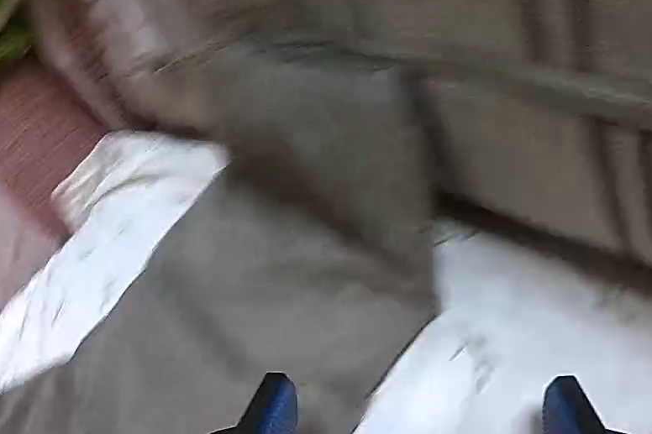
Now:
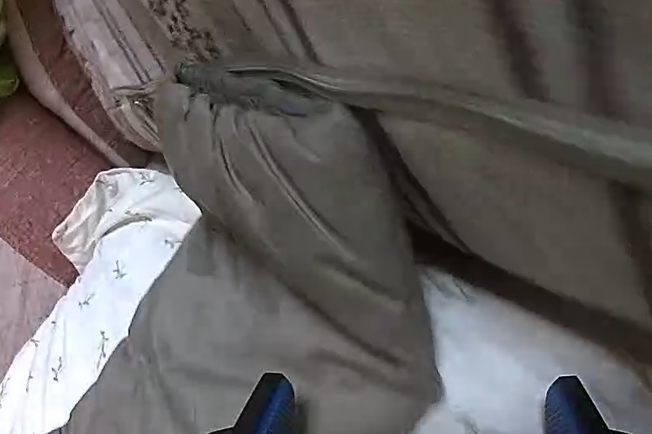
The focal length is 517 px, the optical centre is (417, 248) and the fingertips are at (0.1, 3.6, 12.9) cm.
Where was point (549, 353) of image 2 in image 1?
[533, 277]
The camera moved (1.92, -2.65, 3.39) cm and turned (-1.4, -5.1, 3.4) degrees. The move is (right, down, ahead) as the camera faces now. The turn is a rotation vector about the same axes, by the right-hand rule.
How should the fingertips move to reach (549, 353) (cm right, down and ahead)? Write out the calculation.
Match in image 1: (533, 277)
Lens distortion: small
Corrected for the turn = (533, 277) rotated by (1.4, 5.1, -3.4) degrees = (583, 256)
Shift in y = 256 - 353 = -97 px
Pixels from centre = 256 - 248 = 8 px
Depth = (focal length * move down - pixels from centre * move ahead) / shift = (517 * (-2.65) - 8 * 3.39) / (-97) = (-1370.05 - 27.12) / (-97) = -1397.17 / (-97) = 14.4 cm
Right of the camera ≈ 3.8 cm
Down from the camera ≈ 3.1 cm
From the fingertips = (right, down, depth) - fingertips = (3.8, 3.1, 14.4) - (0.1, 3.6, 12.9) = (3.7, -0.5, 1.5) cm
Between the fingers? no
